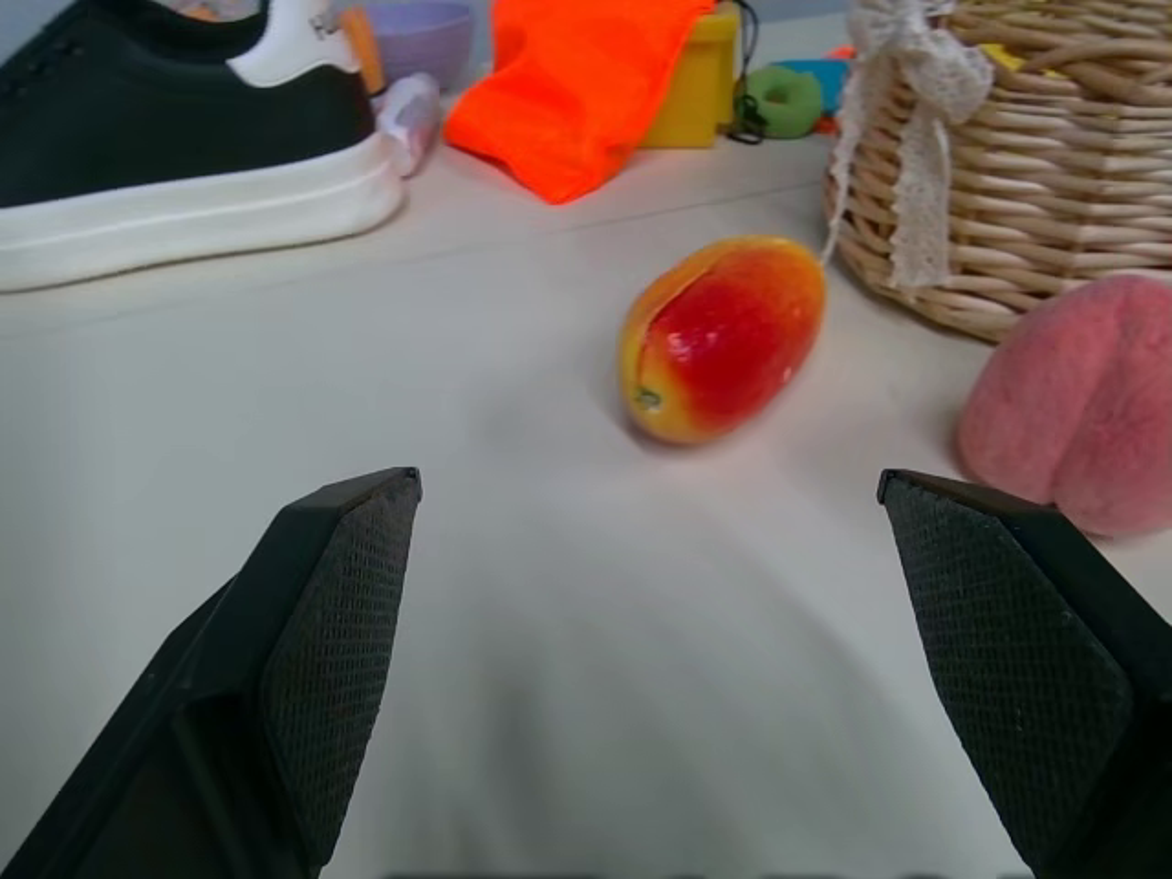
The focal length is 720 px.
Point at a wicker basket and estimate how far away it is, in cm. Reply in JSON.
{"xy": [1059, 202], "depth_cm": 23.1}
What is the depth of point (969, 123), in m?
0.236
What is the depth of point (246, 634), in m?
0.062
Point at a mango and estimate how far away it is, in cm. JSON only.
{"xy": [722, 330], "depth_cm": 20.7}
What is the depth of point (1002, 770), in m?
0.074
